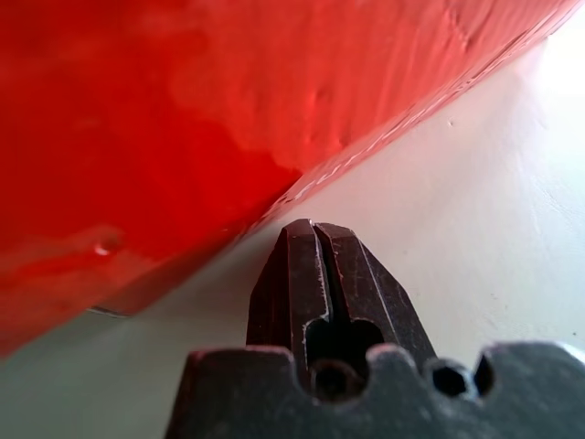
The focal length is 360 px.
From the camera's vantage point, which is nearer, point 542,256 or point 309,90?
point 309,90

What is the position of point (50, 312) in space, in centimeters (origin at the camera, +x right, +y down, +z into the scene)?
(-5.3, 2.1, 7.9)

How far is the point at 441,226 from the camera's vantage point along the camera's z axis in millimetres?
120

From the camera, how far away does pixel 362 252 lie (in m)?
0.075

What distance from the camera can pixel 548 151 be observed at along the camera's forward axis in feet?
0.463

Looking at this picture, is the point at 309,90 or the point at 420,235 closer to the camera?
the point at 309,90

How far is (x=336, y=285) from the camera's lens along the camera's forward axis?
2.73 inches

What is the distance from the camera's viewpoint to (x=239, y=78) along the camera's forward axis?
0.192ft

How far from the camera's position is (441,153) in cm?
13.3

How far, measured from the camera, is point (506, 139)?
141 millimetres

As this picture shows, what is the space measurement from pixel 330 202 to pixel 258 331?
6.2cm

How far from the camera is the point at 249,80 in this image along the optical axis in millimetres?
60

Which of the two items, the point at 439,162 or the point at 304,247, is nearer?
the point at 304,247

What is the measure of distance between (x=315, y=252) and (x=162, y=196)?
32 millimetres

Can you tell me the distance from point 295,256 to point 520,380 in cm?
4.1

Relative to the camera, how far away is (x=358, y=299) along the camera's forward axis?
0.065 m

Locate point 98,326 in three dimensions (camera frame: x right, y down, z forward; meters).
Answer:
(-0.051, 0.029, 0.096)

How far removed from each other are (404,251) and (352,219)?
0.063 ft

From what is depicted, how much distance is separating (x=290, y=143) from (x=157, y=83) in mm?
27

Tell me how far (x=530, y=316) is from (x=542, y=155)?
0.068m

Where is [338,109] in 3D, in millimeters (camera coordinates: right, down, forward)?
(10, -22, 71)
